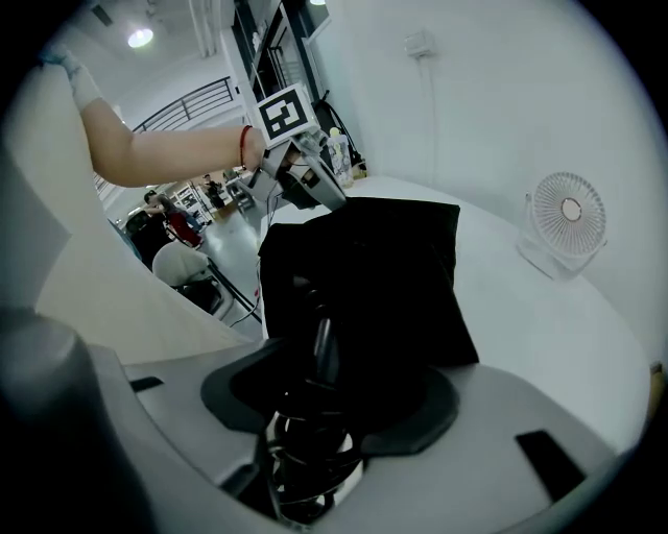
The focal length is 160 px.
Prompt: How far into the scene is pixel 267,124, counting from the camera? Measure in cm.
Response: The depth is 14.8 cm.

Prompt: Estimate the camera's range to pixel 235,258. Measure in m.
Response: The depth is 2.069 m.

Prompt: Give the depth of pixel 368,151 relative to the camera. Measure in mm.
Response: I'd say 698 mm.

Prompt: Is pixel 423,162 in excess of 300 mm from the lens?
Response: yes

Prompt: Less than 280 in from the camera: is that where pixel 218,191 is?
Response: yes

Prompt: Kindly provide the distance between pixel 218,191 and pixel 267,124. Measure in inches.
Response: I'd say 203.1 in.

